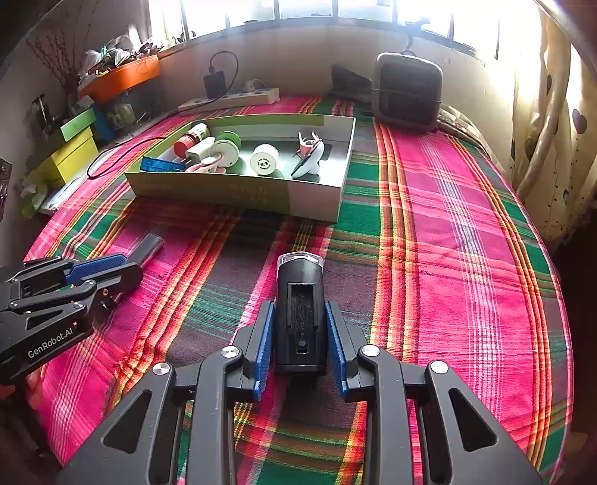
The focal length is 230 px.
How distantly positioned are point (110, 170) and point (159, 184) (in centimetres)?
25.6

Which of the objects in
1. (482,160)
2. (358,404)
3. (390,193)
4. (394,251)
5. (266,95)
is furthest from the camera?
(266,95)

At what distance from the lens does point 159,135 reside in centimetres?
38.3

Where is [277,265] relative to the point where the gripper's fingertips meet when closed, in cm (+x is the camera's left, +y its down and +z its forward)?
(1.2, -2.8, 0.3)

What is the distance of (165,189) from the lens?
0.664ft

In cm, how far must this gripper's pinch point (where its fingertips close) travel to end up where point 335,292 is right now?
2.7

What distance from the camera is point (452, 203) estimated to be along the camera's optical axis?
7.57 inches

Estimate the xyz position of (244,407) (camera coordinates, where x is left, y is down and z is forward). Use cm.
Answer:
(2.8, 8.2, 9.8)

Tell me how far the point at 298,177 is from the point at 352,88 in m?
0.38

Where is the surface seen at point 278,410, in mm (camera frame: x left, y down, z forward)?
(10, 82, 97)

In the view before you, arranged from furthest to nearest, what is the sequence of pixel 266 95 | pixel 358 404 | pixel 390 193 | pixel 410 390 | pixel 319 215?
1. pixel 266 95
2. pixel 390 193
3. pixel 319 215
4. pixel 358 404
5. pixel 410 390

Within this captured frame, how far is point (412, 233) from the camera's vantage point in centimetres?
16.7

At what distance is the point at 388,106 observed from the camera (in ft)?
0.99

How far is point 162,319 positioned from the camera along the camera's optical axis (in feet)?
0.43

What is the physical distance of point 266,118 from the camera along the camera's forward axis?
10.38 inches

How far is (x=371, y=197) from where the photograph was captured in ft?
0.65

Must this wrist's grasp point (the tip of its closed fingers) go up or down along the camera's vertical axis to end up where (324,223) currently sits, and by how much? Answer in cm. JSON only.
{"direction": "up", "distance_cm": 5.8}

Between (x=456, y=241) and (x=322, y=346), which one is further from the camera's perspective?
(x=456, y=241)

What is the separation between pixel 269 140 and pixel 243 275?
0.21 meters

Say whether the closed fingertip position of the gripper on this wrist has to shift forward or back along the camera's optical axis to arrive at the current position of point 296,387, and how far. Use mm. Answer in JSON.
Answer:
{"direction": "back", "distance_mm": 24}

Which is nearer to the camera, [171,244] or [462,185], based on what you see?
[171,244]

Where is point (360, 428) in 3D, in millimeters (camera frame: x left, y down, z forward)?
(-32, 90, 87)

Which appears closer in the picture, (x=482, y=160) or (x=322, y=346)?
(x=322, y=346)

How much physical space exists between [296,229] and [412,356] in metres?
0.12

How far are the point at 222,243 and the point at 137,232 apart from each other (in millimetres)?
103

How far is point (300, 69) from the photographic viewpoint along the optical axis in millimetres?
435

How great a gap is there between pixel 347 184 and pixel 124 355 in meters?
0.24
